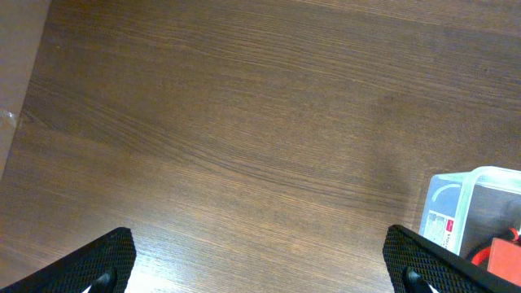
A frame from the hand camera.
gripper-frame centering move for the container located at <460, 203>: right by 195 millimeters; down by 89 millimeters
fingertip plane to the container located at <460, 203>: 135 millimeters
